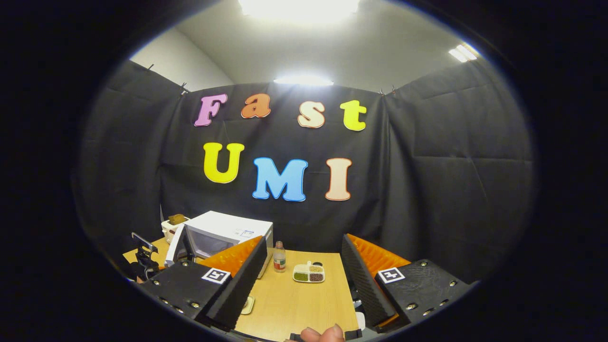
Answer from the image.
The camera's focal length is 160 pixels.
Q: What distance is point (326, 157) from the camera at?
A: approximately 923 mm
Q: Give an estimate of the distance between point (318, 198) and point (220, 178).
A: approximately 655 mm
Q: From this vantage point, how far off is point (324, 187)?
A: approximately 902 mm
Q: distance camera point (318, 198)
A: approximately 896 mm
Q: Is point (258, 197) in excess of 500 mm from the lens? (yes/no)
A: yes
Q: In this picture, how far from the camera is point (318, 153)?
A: approximately 925 mm
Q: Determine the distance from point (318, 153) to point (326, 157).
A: approximately 56 mm
